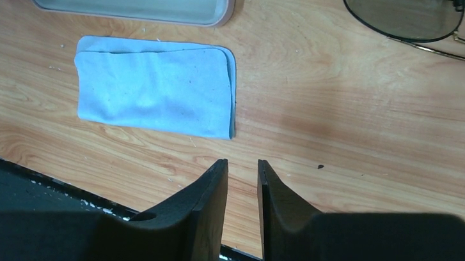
> Align with the light-blue cloth at <158, 85>: left or right?
left
> From the fingertips, how far forward (along the gripper axis) is the light-blue cloth at <158, 85> in mm? Number only.
82
